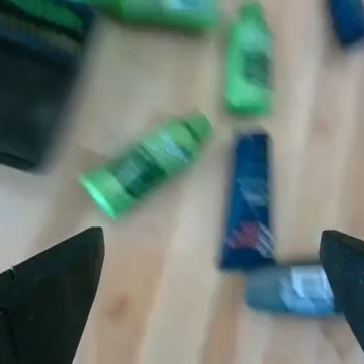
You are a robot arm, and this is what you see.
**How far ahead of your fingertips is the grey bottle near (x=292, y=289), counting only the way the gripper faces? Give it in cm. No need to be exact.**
Still 10 cm.

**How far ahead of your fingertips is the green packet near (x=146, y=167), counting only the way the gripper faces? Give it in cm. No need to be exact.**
Still 12 cm.

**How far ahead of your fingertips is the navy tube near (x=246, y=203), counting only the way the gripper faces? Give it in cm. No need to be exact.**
Still 14 cm.

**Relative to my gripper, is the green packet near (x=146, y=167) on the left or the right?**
I'm going with left.

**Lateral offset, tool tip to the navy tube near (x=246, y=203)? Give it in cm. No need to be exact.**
I'd say 4 cm right.

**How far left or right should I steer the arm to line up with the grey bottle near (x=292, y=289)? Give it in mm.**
From here, 70 mm right.

